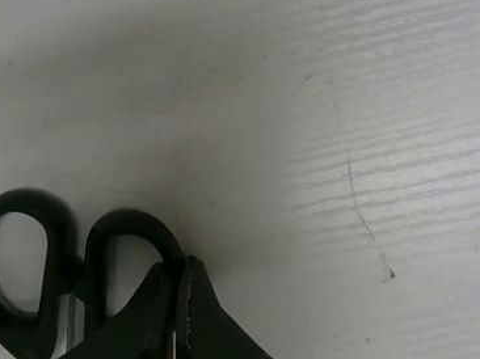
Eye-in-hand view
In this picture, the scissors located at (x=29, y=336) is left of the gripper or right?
left
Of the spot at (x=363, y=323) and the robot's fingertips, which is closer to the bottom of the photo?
the spot at (x=363, y=323)
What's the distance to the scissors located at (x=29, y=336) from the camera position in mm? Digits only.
159
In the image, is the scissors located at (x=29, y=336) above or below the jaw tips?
below
